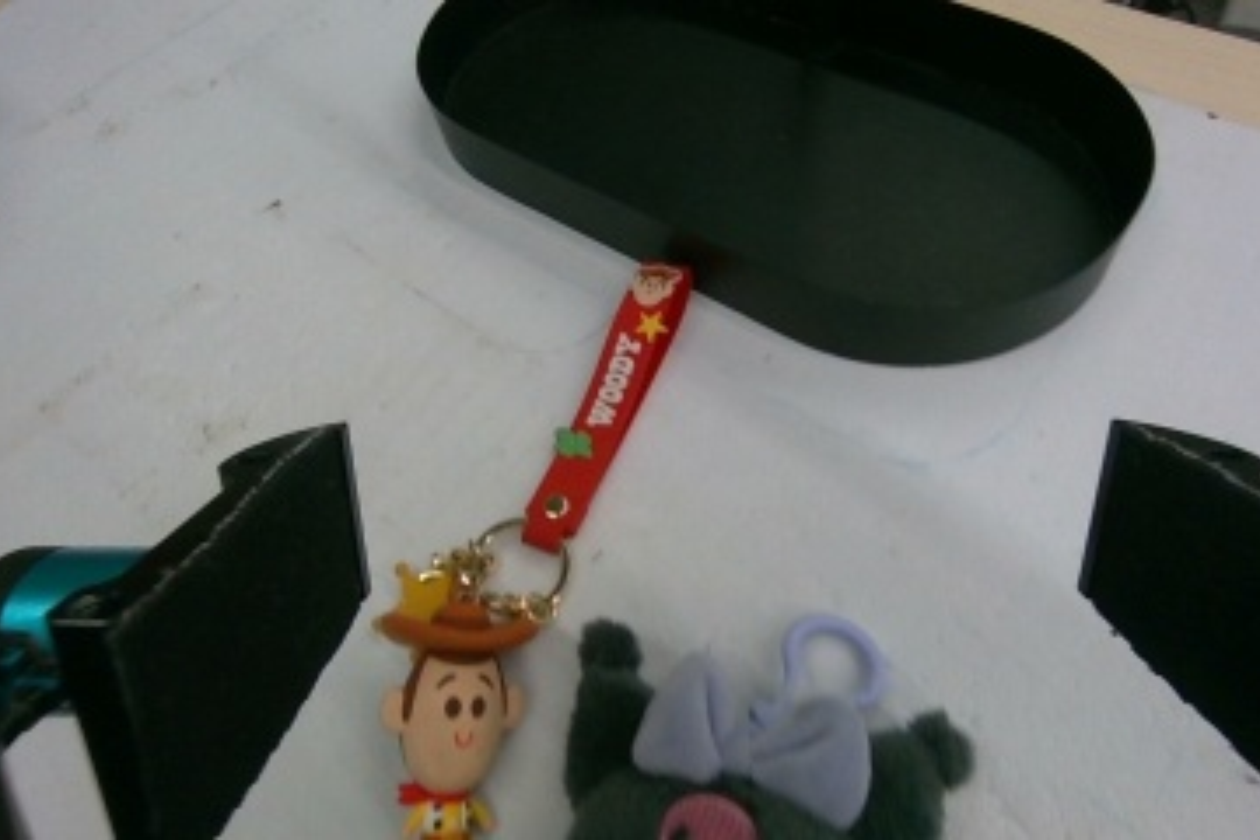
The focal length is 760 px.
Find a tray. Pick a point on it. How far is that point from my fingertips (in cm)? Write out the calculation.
Where the fingertips would meet: at (699, 463), depth: about 11.2 cm
Tray: at (810, 166), depth: about 29.9 cm
Ahead = object depth - fingertip depth = 29.9 - 11.2 = 18.7 cm
Right of the fingertips: about 5.8 cm
Down from the fingertips: about -10.6 cm
Distance = sqrt(ahead^2 + right^2 + down^2) = sqrt(18.7^2 + 5.8^2 + (-10.6)^2) = 22.3 cm
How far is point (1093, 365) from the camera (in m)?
0.242
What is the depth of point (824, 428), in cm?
24.1
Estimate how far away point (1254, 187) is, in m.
0.270
